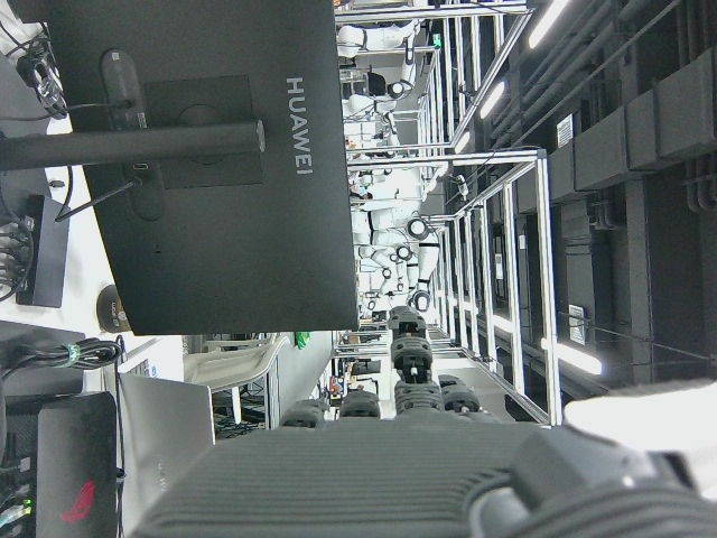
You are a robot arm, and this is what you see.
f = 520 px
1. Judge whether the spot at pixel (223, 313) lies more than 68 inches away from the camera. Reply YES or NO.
NO
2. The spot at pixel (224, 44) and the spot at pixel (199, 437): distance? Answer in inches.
21.8
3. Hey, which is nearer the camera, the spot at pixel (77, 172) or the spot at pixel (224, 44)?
spot at pixel (224, 44)
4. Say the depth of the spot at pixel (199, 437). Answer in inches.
31.0
